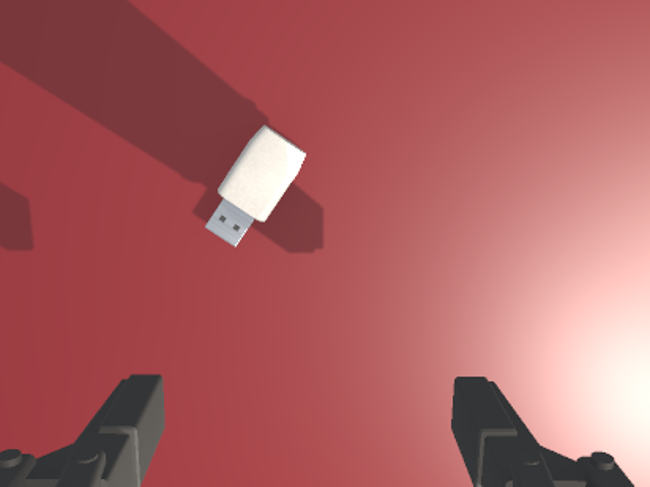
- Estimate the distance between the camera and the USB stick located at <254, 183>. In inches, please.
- 8.8 in
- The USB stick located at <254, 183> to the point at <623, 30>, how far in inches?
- 5.0 in
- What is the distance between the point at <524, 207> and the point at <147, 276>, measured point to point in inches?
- 5.1 in
